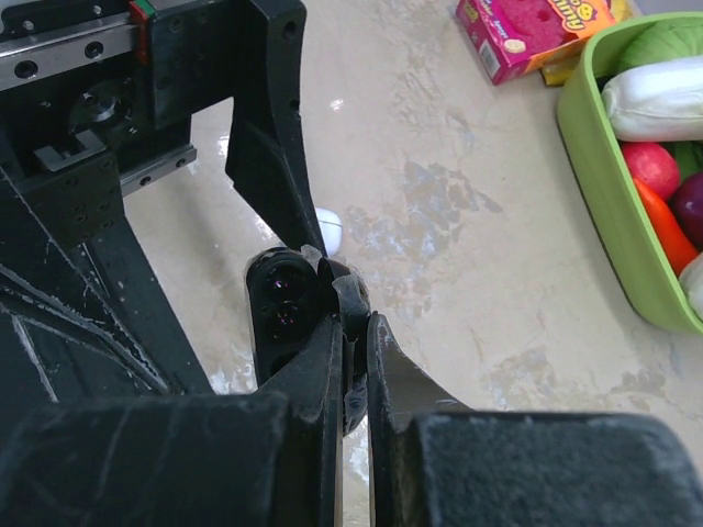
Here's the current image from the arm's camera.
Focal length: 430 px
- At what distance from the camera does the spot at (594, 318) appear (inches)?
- I'd say 18.4 in.
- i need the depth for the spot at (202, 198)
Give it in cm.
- It's roughly 38.8 cm from the lens.
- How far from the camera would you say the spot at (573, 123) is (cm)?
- Roughly 46.9 cm.
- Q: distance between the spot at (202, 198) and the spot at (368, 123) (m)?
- About 0.183 m apart.
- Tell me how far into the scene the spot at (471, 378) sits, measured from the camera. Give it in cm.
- Its depth is about 41.8 cm.
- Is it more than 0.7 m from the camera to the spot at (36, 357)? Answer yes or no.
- no
